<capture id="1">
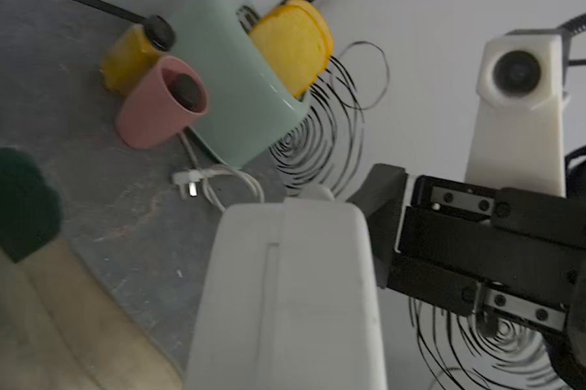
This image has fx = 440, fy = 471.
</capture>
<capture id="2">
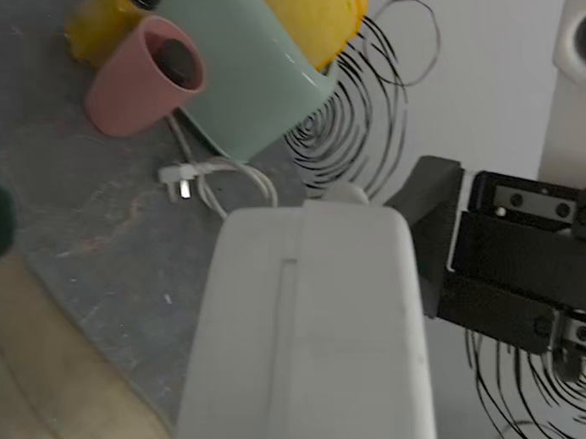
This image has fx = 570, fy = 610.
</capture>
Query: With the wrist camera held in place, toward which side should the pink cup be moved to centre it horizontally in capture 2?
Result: Right.
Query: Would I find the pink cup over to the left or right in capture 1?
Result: Left.
